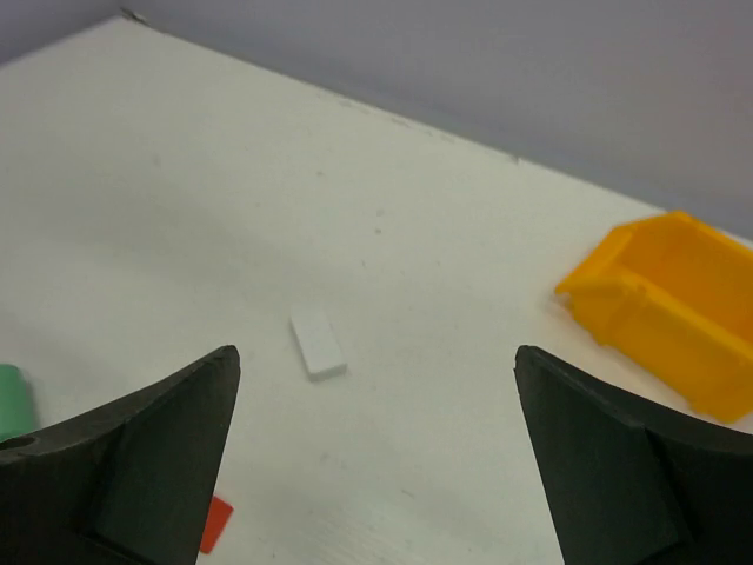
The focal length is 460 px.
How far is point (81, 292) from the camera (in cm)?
40.0
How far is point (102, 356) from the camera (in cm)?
36.2
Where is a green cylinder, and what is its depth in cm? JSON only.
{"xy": [17, 405], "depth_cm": 32.0}
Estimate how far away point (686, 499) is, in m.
0.07
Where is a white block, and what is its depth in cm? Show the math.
Location: (320, 350)
Edge pixels: (300, 347), (335, 335)
Size in pixels = sqrt((335 - 300)^2 + (347 - 335)^2) = 37 px
Actual size ≈ 2.9 cm
Depth = focal length * actual size / size in pixels = 460 * 2.9 / 37 = 36.1 cm
